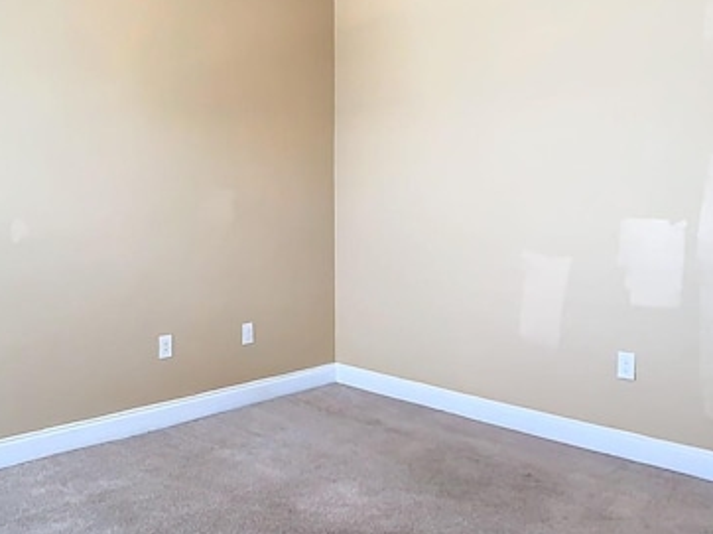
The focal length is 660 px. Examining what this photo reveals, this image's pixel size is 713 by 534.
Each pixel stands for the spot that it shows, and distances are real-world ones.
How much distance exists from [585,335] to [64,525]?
2420 millimetres

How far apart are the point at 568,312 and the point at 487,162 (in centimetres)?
90

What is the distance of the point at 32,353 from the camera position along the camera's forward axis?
10.2ft

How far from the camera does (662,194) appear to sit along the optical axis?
9.92 ft

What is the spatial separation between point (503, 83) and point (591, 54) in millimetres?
493

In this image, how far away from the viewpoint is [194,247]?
3704 millimetres

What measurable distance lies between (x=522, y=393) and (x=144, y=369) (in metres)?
1.99

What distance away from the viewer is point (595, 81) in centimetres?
319

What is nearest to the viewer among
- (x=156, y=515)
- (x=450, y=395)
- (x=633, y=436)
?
(x=156, y=515)

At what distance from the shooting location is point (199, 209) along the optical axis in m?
3.71

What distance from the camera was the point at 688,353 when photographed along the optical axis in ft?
9.87

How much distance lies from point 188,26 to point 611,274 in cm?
257

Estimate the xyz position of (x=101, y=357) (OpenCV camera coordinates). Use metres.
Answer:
(-1.28, 0.45, 3.36)

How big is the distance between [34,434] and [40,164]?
126cm

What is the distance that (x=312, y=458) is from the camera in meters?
3.19

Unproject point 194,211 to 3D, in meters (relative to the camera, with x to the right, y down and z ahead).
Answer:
(-0.91, -0.32, 3.69)

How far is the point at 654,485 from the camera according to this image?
2921 millimetres

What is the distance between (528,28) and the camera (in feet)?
11.1

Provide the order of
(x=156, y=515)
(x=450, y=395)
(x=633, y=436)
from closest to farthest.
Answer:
(x=156, y=515)
(x=633, y=436)
(x=450, y=395)

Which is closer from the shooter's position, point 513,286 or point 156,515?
point 156,515

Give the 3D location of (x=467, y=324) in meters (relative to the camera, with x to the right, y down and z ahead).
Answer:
(0.62, 0.31, 3.80)

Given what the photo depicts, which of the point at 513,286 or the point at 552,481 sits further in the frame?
the point at 513,286

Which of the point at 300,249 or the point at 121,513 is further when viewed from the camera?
the point at 300,249
